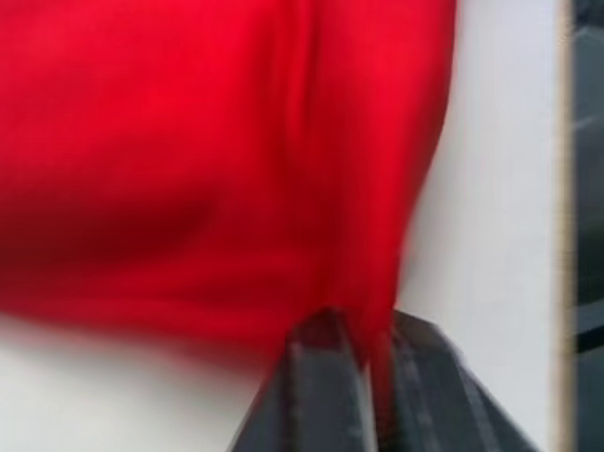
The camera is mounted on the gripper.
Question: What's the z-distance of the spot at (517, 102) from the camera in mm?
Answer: 163

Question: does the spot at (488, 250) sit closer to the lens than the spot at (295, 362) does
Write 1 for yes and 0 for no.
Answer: 0

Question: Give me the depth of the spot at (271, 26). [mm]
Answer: 131

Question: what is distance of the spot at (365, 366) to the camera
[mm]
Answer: 78

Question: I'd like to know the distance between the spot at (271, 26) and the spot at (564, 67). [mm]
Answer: 90

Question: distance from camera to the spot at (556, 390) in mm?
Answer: 119

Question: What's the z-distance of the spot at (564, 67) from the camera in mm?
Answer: 176

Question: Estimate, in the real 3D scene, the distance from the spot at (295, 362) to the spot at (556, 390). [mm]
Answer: 69

